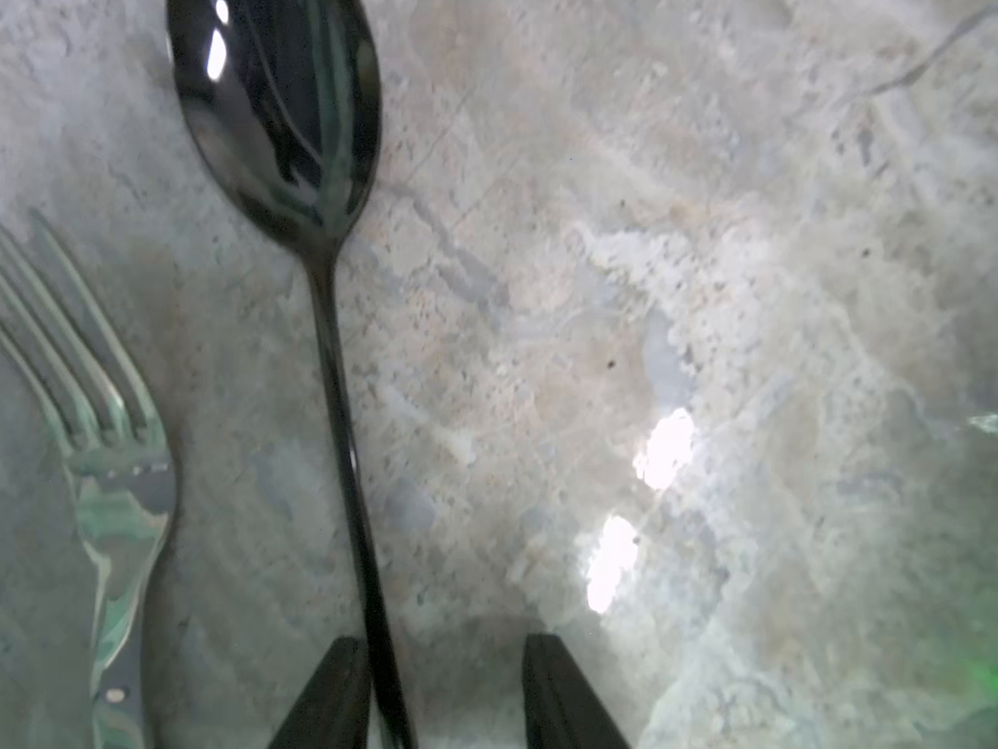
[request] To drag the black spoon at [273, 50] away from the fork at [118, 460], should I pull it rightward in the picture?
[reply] Yes.
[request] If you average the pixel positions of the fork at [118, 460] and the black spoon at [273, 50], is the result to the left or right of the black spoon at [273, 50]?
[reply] Left.
